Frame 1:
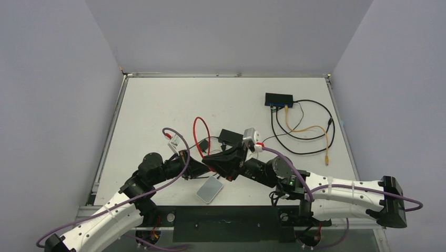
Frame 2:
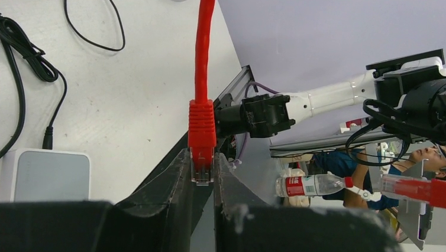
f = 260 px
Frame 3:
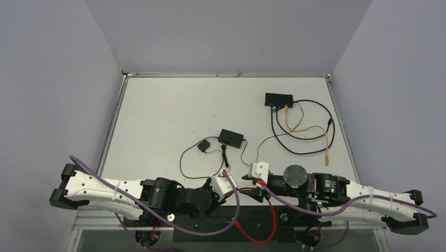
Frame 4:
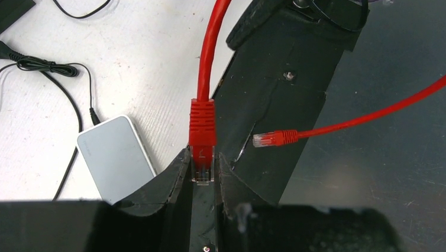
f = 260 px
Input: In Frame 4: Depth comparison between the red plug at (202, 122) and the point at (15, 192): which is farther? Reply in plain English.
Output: Given the red plug at (202, 122) and the point at (15, 192), the farther one from the lens is the point at (15, 192).
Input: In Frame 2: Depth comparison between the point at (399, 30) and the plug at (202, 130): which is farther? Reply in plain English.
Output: Of the two, the point at (399, 30) and the plug at (202, 130), the farther is the point at (399, 30).
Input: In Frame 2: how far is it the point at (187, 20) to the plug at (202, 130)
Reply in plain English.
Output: The point at (187, 20) and the plug at (202, 130) sit about 463 millimeters from each other.
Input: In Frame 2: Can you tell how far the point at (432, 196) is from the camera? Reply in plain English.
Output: The estimated depth of the point at (432, 196) from the camera is 126 millimeters.
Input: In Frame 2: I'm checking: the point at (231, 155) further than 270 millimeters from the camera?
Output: Yes
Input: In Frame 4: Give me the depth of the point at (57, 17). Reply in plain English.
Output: The point at (57, 17) is at a depth of 317 millimeters.
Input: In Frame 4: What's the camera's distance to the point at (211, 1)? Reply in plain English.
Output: The point at (211, 1) sits 335 millimeters from the camera.
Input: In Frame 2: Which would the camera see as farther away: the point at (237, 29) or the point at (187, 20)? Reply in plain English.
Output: Of the point at (237, 29) and the point at (187, 20), the camera is farther from the point at (237, 29).
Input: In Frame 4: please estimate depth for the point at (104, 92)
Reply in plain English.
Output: The point at (104, 92) has a depth from the camera of 316 millimeters.
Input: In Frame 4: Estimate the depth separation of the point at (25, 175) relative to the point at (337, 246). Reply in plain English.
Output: The depth of the point at (25, 175) exceeds that of the point at (337, 246) by 271 millimeters.
